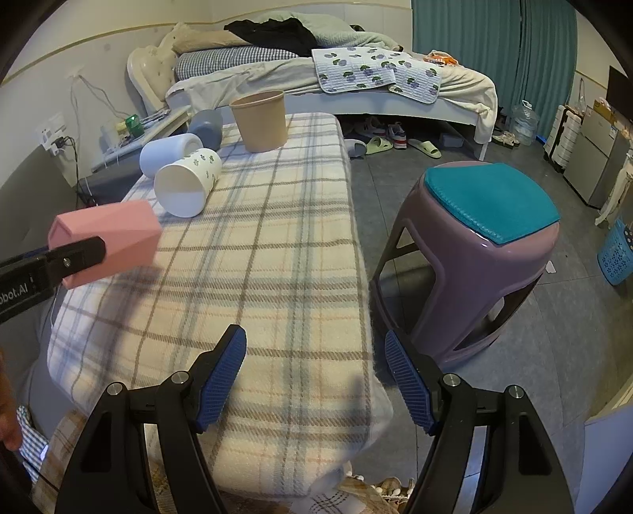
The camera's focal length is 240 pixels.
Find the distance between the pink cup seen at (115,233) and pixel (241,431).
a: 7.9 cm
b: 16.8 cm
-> b
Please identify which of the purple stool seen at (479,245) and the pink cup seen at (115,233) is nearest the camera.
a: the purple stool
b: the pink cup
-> b
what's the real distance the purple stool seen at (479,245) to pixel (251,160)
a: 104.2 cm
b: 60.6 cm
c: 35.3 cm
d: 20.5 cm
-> c
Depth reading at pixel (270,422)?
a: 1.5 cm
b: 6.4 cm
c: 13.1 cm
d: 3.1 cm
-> c
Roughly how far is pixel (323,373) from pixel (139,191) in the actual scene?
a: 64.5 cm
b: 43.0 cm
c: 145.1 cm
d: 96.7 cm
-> b
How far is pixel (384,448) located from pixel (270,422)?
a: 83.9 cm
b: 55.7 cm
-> b
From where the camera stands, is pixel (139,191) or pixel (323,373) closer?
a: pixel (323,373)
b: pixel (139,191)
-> a
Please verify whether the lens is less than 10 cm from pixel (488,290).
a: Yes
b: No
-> b
